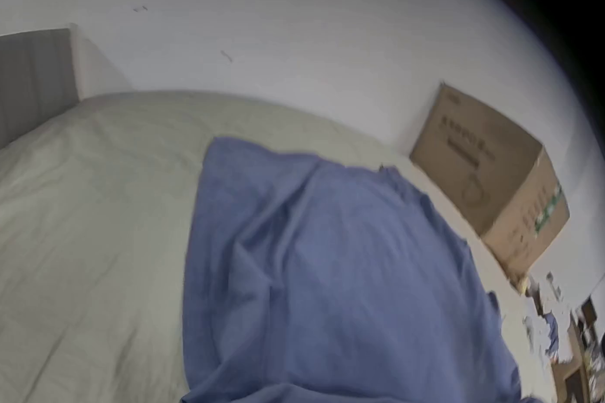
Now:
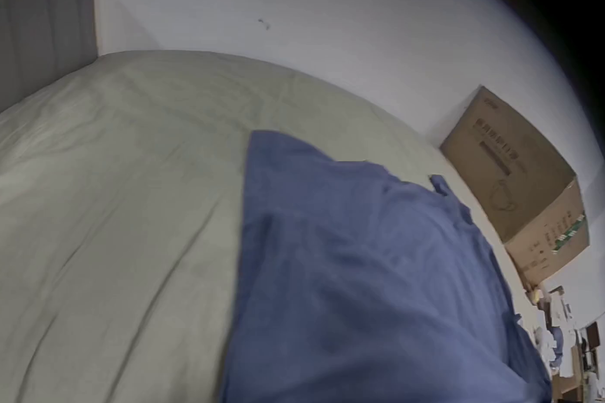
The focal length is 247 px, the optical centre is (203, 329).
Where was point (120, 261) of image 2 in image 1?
[58, 282]
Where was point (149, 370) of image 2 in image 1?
[67, 368]
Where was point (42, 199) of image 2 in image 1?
[10, 235]
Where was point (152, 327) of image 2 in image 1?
[74, 334]
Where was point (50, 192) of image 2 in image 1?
[16, 229]
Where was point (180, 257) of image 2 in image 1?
[104, 276]
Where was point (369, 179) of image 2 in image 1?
[309, 191]
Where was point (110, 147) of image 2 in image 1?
[68, 189]
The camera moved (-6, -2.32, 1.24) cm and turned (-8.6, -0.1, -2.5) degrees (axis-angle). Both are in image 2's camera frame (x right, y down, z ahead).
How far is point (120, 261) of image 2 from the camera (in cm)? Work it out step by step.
In image 1: (58, 282)
Lens distortion: too large to triangulate
Depth: about 15.6 cm
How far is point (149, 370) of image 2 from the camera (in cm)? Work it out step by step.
In image 1: (67, 368)
Lens distortion: too large to triangulate
Depth: about 13.5 cm
